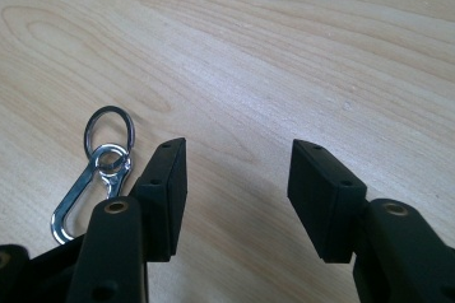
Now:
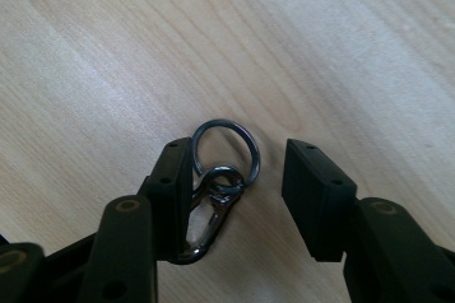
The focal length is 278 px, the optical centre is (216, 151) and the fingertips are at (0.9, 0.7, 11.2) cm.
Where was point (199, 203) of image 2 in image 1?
[91, 180]
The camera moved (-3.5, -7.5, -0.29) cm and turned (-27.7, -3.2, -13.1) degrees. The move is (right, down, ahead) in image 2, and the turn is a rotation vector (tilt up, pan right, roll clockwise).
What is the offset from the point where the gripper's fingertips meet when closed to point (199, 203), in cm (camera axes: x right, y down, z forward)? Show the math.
Same point in image 1: (91, 180)
Lens distortion: small
Corrected for the turn = (91, 180) rotated by (27.7, 3.2, 13.1) degrees = (111, 11)
Parallax in y = 11 - 203 = -192 px
Pixels from centre = 11 - 151 = -140 px
Depth = (focal length × move down - pixels from centre × move ahead) / parallax = (278 × (-7.5) - (-140) × (-0.29)) / (-192) = (-2085 - 40.6) / (-192) = -2125.6 / (-192) = 11.1 cm
Right of the camera = (x - centre x) × depth / focal length = (199 - 216) × 11.1 / 278 = -0.7 cm
Down from the camera = (y - centre y) × depth / focal length = (203 - 151) × 11.1 / 278 = 2.1 cm
Offset = (right, down, depth) - fingertips = (-0.7, 2.1, 11.1) - (0.9, 0.7, 11.2) = (-1.6, 1.4, -0.1) cm
Is that point where the fingertips would close? maybe
